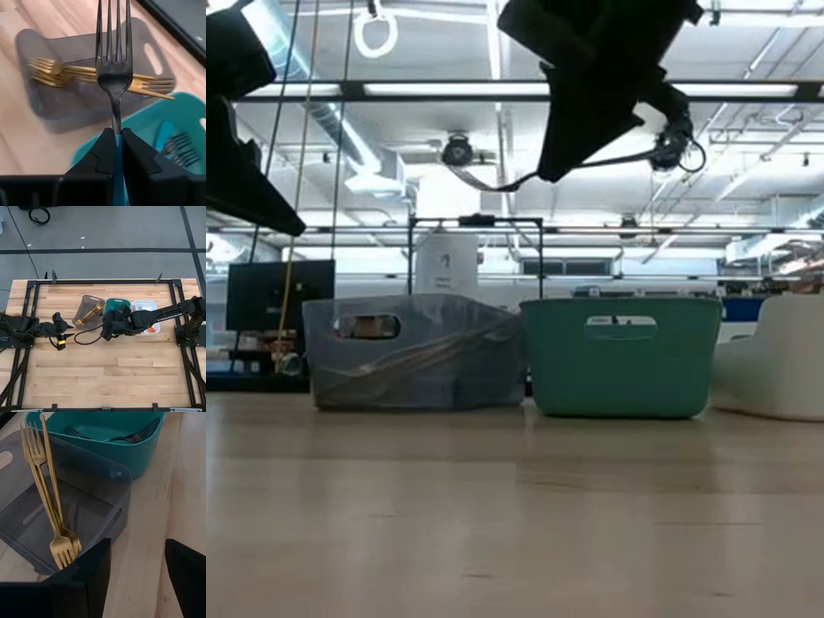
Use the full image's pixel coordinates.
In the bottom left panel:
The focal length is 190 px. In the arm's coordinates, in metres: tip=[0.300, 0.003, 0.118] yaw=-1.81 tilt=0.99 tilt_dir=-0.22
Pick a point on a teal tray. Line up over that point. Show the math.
Teal tray: at (111, 451)
Where the gripper would land: (137, 597)
Error right in the picture: about -0.028 m
Error up in the picture: about 0.161 m
Picture right, in the arm's axes = (cos(yaw), sin(yaw)) = (cos(-1.81), sin(-1.81)) = (-0.237, -0.972)
Picture up, in the arm's axes = (-sin(yaw), cos(yaw)) = (0.972, -0.237)
Move = error right * picture right + error up * picture up = -0.028 * (-0.237, -0.972) + 0.161 * (0.972, -0.237) = (0.163, -0.011) m
Goal = tip + move = (0.300, 0.003) + (0.163, -0.011) = (0.463, -0.008) m
Length of the move = sqrt(0.163^2 + (-0.011)^2) = 0.163 m
Lined up before the move (within 0.02 m)? 0.163 >= 0.02, so no
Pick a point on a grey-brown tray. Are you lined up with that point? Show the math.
Grey-brown tray: at (25, 510)
Where the gripper would land: (137, 597)
Error right in the picture: about -0.161 m
Error up in the picture: about 0.122 m
Picture right, in the arm's axes = (cos(yaw), sin(yaw)) = (cos(-1.81), sin(-1.81)) = (-0.237, -0.972)
Picture up, in the arm's axes = (-sin(yaw), cos(yaw)) = (0.972, -0.237)
Move = error right * picture right + error up * picture up = -0.161 * (-0.237, -0.972) + 0.122 * (0.972, -0.237) = (0.157, 0.128) m
Goal = tip + move = (0.300, 0.003) + (0.157, 0.128) = (0.457, 0.131) m
Length of the move = sqrt(0.157^2 + 0.128^2) = 0.203 m
Lined up (within 0.02 m)? 0.203 >= 0.02, so no
